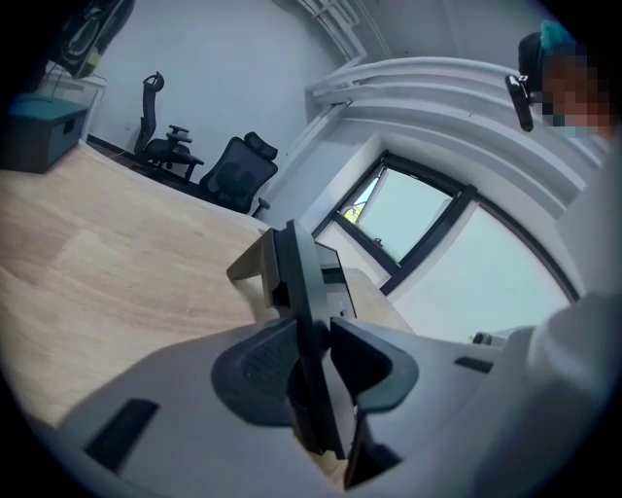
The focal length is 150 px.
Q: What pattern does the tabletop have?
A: It has a light wood-grain pattern.
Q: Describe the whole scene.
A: A gripper holds a dark, flat object above a light wooden table in a room with pale walls. Two black office chairs stand beyond the table, and dark-framed windows are on the right. A person with a pixelated face is partly visible in the upper right corner.
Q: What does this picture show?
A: It shows a wide-angle view from a gripper holding a dark, flat object at a wooden table in an office-like room.
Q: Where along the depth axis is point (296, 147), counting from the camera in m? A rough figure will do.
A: Approx. 1.44 m.
